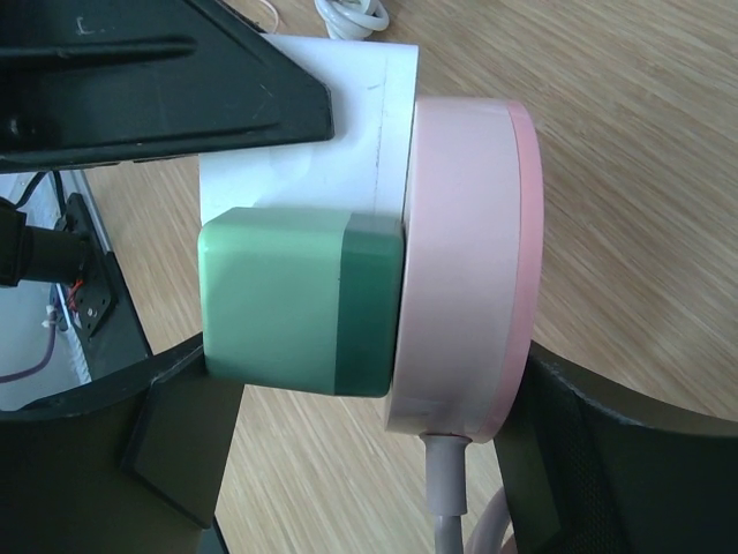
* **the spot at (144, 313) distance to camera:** 0.466 metres.
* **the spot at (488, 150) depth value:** 0.100 metres.
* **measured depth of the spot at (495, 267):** 0.094 metres.
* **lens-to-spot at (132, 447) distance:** 0.081 metres.
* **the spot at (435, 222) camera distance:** 0.095 metres.
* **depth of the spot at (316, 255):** 0.098 metres.
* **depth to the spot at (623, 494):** 0.064 metres.
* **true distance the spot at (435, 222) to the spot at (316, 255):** 0.026 metres.
